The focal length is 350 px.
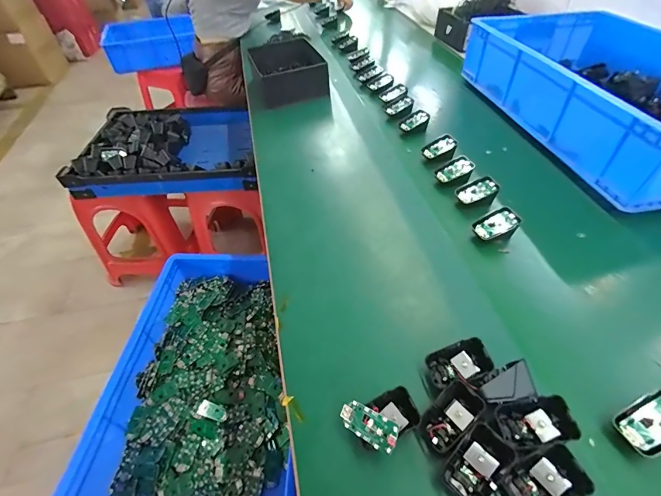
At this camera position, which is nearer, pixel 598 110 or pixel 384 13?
pixel 598 110

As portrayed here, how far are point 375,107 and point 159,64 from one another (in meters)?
1.580

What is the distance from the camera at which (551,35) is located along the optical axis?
38.79 inches

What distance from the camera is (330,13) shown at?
158.4 cm

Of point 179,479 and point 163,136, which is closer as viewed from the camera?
point 179,479

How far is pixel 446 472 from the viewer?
35.4 cm

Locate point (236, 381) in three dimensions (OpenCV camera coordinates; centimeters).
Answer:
(-21.4, 30.3, 80.0)

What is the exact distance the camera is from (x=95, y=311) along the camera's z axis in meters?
1.372

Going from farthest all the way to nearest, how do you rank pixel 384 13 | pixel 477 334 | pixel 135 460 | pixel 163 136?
pixel 384 13
pixel 163 136
pixel 135 460
pixel 477 334

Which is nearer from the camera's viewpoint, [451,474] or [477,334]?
[451,474]

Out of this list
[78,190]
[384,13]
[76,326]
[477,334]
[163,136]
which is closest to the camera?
[477,334]

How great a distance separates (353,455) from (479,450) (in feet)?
0.429

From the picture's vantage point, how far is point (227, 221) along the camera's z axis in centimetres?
166.3

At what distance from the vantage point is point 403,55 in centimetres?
177.2

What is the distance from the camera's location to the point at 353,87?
3.366ft

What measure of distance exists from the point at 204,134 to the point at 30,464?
1.209 meters

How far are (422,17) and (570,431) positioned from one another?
1.459 metres

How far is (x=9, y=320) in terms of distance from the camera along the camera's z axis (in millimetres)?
1351

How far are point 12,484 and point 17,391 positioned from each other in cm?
34.3

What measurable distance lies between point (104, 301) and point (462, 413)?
60.09 inches

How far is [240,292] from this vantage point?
36.77 inches

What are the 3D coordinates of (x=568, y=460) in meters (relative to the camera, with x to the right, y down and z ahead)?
(0.222, 0.197, 0.327)

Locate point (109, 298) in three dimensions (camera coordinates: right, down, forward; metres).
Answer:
(-0.924, 0.211, 1.467)
